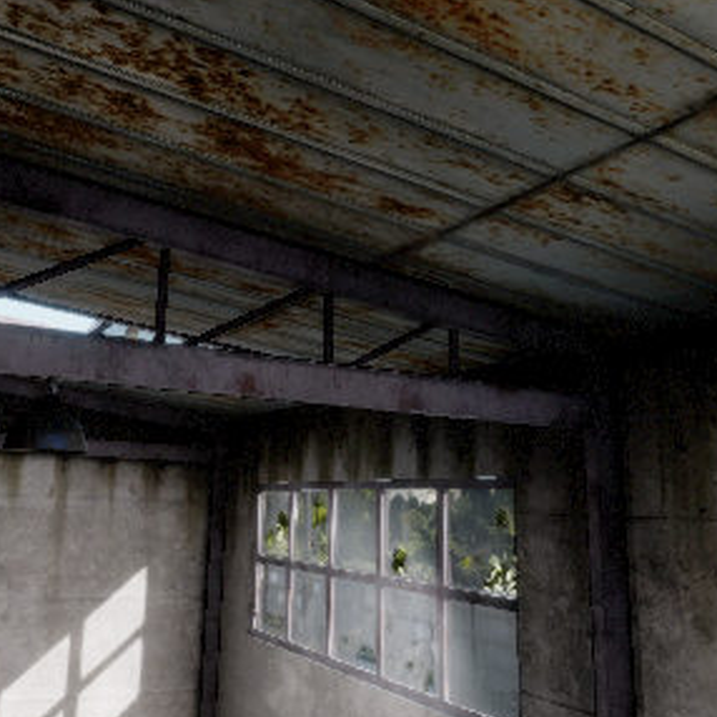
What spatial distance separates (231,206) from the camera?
176 inches

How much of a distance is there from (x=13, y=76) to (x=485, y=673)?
107ft

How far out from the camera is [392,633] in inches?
1495

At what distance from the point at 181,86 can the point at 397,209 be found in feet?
4.68

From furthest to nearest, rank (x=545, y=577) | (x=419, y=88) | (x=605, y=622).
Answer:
1. (x=545, y=577)
2. (x=605, y=622)
3. (x=419, y=88)

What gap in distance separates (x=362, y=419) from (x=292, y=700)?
3665 millimetres

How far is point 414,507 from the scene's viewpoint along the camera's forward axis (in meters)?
43.2

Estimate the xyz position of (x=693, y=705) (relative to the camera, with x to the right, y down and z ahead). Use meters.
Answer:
(2.08, 2.17, 5.36)

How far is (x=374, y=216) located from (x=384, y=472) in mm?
4723

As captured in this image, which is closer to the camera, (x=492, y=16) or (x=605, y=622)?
(x=492, y=16)

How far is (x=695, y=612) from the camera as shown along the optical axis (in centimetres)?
540

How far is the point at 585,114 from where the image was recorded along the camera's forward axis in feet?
10.7

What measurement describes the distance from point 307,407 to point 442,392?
209 inches

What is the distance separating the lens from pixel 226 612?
12.0 m

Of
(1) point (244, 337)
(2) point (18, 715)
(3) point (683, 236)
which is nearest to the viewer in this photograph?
(3) point (683, 236)

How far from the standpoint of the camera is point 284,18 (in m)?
2.80

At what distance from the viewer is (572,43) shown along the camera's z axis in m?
2.82

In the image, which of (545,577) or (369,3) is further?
(545,577)

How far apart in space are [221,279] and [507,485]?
3.12m

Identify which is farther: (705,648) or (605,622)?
(605,622)

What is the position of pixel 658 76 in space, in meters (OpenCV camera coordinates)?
(1.07, -1.03, 2.97)

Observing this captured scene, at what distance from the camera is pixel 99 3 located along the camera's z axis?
9.14 feet

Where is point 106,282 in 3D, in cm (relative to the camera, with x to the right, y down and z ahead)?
(-199, -61, 612)
